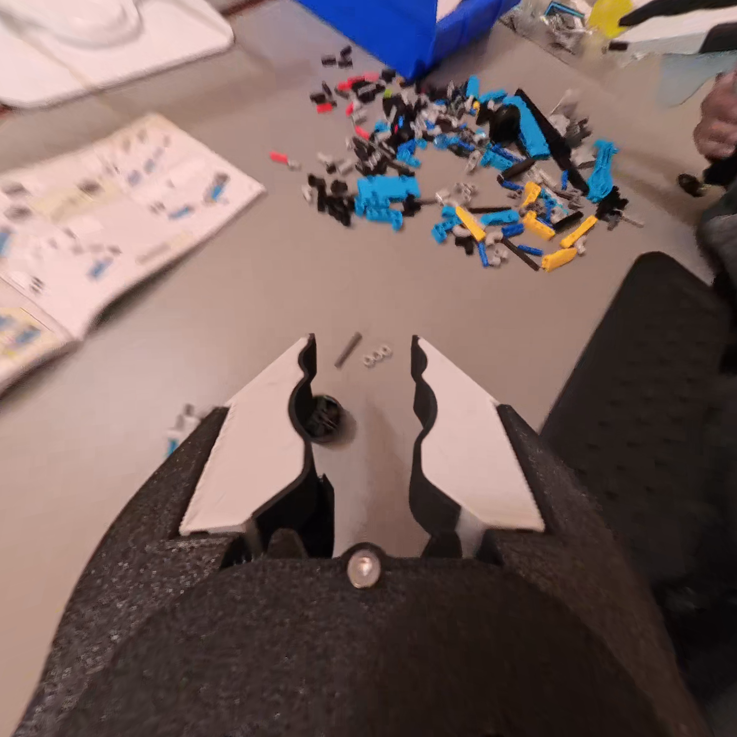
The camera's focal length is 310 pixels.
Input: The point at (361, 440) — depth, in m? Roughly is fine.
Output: It's 0.22 m away.
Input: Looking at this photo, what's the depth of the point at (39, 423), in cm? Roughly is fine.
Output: Maybe 19 cm.
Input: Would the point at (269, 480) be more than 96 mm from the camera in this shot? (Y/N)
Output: N.
